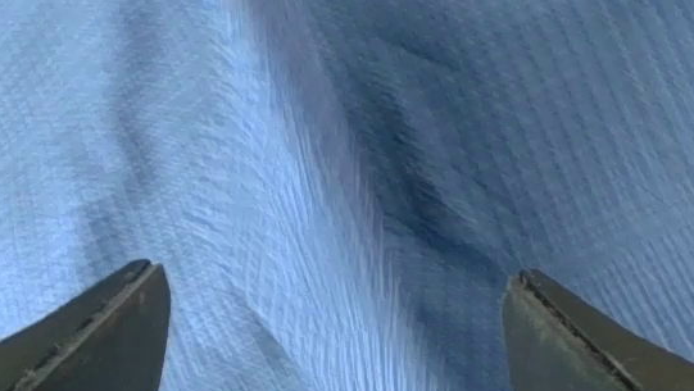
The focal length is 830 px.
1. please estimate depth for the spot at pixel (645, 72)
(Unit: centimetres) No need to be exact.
32 cm.
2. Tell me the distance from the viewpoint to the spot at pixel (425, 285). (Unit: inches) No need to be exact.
14 in.
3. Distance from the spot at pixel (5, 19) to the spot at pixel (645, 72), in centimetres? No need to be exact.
32 cm.
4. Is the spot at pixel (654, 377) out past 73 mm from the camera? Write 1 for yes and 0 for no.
1
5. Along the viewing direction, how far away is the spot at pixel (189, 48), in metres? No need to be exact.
0.39 m.
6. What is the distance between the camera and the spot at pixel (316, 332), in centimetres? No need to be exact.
37 cm.
